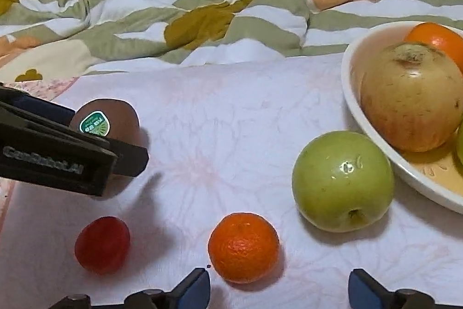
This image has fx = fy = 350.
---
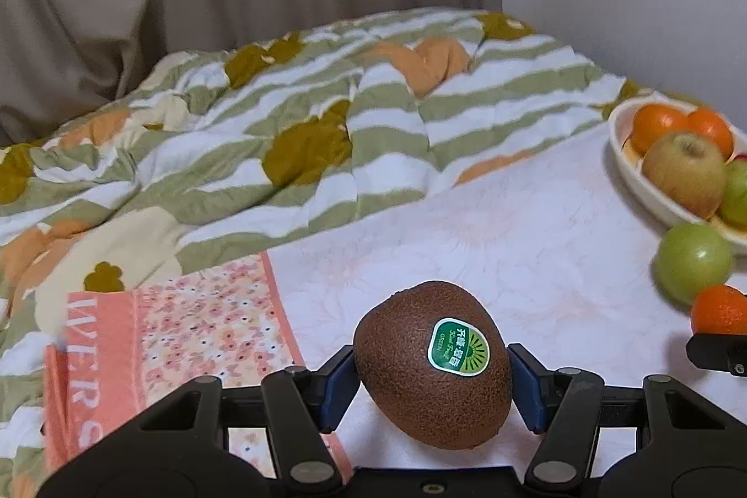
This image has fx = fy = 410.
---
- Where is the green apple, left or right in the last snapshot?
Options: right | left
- right
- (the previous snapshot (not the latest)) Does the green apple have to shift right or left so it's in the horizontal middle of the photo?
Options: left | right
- left
